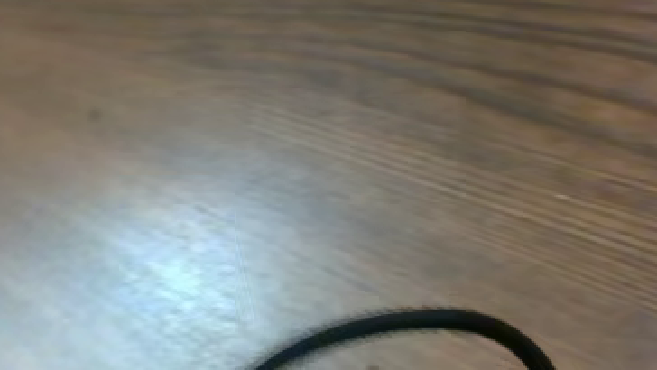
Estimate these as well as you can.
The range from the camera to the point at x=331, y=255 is 22 cm.
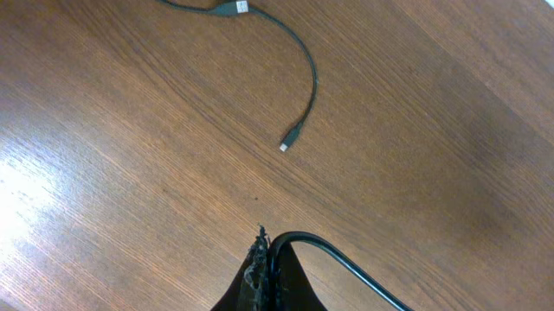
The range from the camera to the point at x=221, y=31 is 34 cm.
